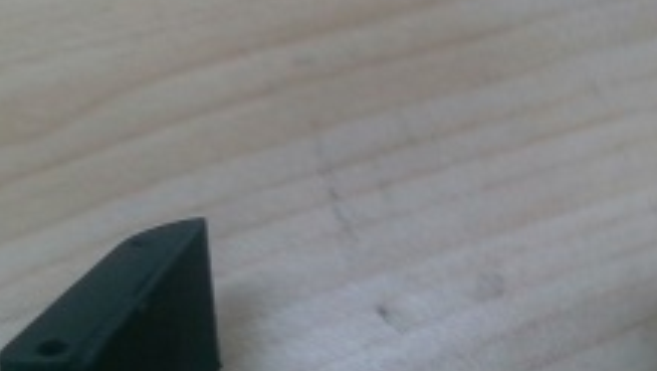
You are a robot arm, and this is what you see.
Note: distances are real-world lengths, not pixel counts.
distance from the spot at pixel (x=76, y=55) to the spot at pixel (x=61, y=218)? Reply in plain English.
Straight-line distance, the spot at pixel (x=76, y=55) to the spot at pixel (x=61, y=218): 3.6 centimetres.
From the spot at pixel (x=550, y=306), how far is the spot at pixel (x=550, y=233)? Reply in plain English.
distance from the spot at pixel (x=550, y=306) to the spot at pixel (x=550, y=233) is roughly 1.3 centimetres
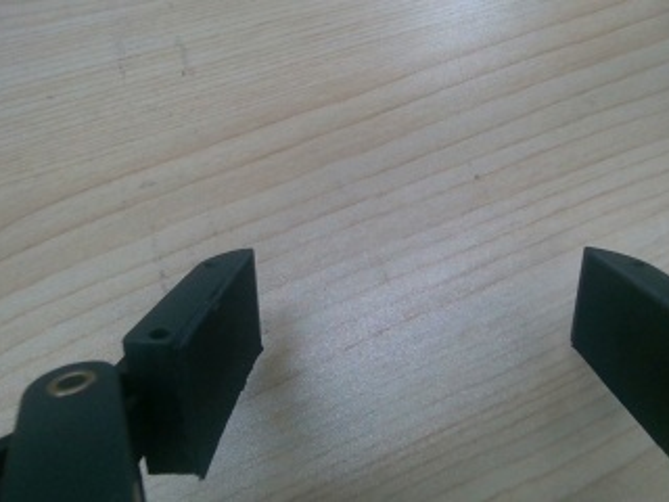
distance from the spot at pixel (x=203, y=185) to the spot at pixel (x=442, y=143)? Reply in plain English.
Straight-line distance, the spot at pixel (x=203, y=185) to the spot at pixel (x=442, y=143): 7.3 centimetres.
From the spot at pixel (x=594, y=398), how far is the spot at pixel (x=149, y=427)? Reply in plain English.
distance from the spot at pixel (x=594, y=398) to the spot at pixel (x=149, y=427) is roughly 9.8 centimetres
